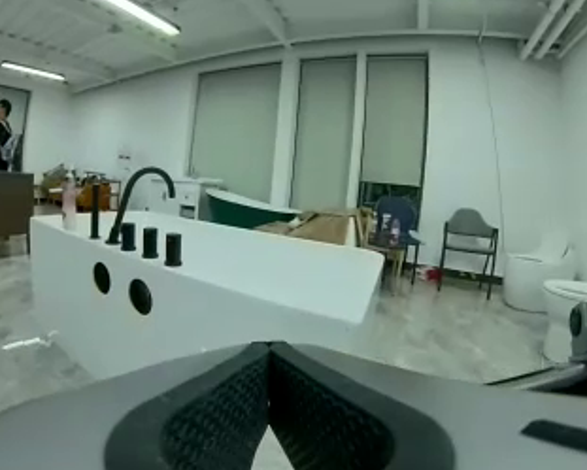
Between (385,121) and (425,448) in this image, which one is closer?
(425,448)

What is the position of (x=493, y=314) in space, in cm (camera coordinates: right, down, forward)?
(159.8, 65.8, 206.2)

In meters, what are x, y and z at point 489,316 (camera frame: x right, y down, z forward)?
(1.540, 0.660, 2.032)

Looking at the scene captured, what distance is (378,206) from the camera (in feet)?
9.964

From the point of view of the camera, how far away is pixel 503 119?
2.686 metres

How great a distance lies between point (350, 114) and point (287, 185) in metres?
1.231

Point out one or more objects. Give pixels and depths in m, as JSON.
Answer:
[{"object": "bathtub", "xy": [225, 282], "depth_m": 0.661}]

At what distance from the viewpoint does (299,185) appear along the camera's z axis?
3.768 metres

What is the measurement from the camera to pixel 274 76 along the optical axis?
361.1 centimetres

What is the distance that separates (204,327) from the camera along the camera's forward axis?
2.177 ft

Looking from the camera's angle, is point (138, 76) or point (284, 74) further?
point (138, 76)

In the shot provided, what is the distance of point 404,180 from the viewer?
3.307 m

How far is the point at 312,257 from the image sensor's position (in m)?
1.005

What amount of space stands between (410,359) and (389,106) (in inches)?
113.95

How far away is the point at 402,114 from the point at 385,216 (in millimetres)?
1300

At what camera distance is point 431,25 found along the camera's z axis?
8.412ft

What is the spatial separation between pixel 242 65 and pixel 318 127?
4.986 feet

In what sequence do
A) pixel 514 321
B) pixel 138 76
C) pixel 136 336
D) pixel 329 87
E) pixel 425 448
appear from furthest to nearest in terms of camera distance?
pixel 138 76 → pixel 329 87 → pixel 514 321 → pixel 136 336 → pixel 425 448
